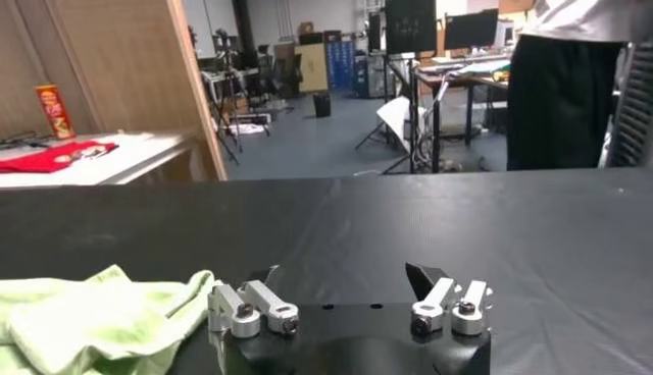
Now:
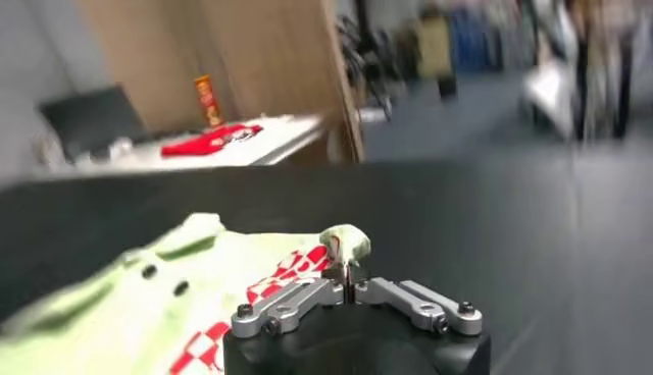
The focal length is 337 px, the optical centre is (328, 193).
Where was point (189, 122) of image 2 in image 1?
[32, 130]
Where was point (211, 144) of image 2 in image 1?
[57, 160]
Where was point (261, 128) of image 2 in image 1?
[116, 146]
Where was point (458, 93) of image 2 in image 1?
[332, 111]
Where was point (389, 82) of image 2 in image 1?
[269, 97]
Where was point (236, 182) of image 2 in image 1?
[78, 202]
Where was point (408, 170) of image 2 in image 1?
[227, 191]
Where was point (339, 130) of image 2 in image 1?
[200, 149]
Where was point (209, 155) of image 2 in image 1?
[53, 172]
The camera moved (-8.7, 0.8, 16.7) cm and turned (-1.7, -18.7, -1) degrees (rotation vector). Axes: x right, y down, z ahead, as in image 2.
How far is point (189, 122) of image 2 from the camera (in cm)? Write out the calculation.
Match in image 1: (32, 130)
Lens distortion: small
Corrected for the turn = (32, 130) rotated by (1.7, 18.7, 1) degrees = (188, 129)
Disparity in y = 129 - 122 = 7 px, too small to triangulate
Estimated depth ≈ 201.1 cm
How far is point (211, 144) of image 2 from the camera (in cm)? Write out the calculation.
Match in image 1: (57, 160)
Lens distortion: small
Corrected for the turn = (57, 160) rotated by (1.7, 18.7, 1) degrees = (205, 153)
Disparity in y = 153 - 144 = 9 px, too small to triangulate
Estimated depth ≈ 95.3 cm
